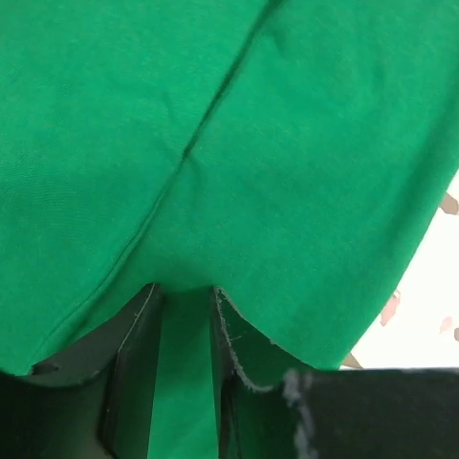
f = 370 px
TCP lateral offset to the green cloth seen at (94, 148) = Left 3.2 cm.
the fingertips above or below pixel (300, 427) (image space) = Above.
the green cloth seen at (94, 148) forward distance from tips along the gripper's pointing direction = 3.3 cm.
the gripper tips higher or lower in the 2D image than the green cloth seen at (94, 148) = Lower.
